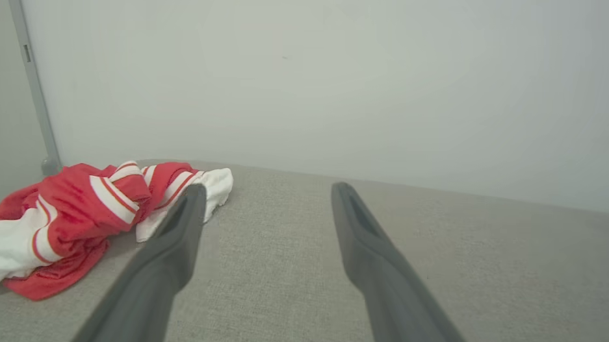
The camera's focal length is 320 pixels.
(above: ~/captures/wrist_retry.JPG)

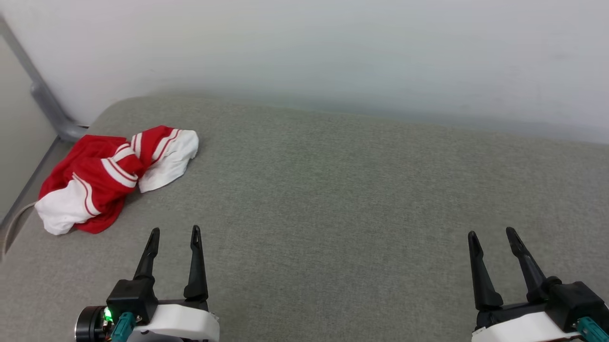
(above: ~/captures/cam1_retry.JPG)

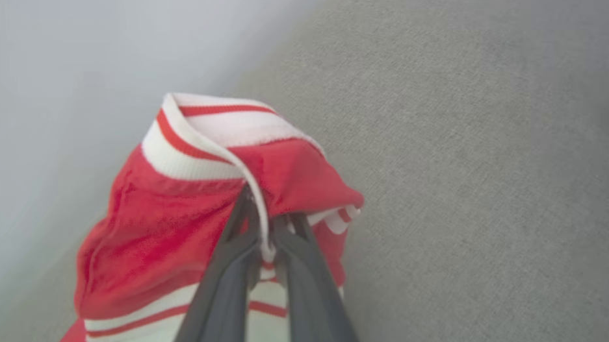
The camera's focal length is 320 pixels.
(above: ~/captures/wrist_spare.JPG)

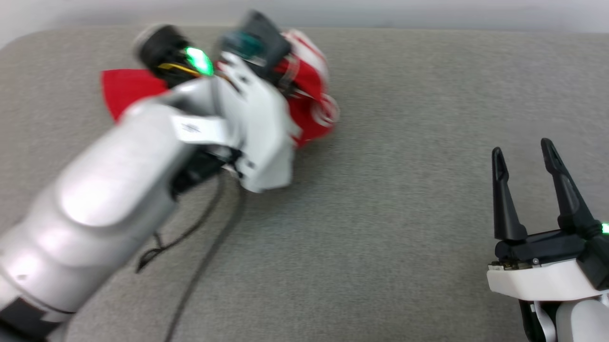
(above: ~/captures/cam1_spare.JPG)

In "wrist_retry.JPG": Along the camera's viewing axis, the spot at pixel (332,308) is 26.9cm out.
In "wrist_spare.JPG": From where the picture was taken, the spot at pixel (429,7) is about 39.7cm away.
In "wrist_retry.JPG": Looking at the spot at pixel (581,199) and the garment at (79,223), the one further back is the spot at pixel (581,199).
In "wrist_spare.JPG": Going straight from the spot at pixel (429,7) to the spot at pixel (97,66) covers 43.2cm.
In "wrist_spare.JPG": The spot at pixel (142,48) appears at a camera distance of 42.9cm.
